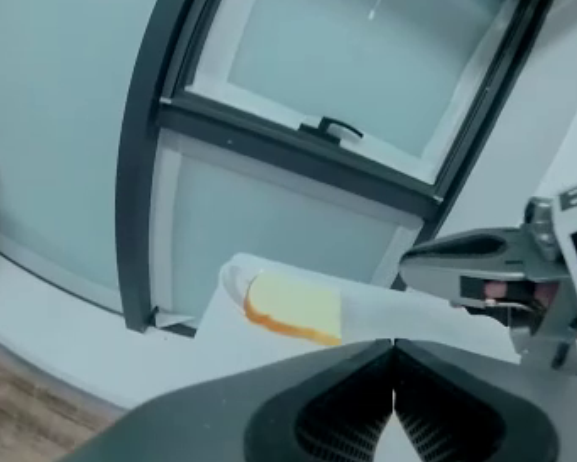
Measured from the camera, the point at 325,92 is 639 mm away.
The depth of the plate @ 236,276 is 415 mm.
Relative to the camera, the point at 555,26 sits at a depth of 298 mm.
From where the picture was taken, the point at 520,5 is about 374 mm away.
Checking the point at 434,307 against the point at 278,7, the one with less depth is the point at 434,307.
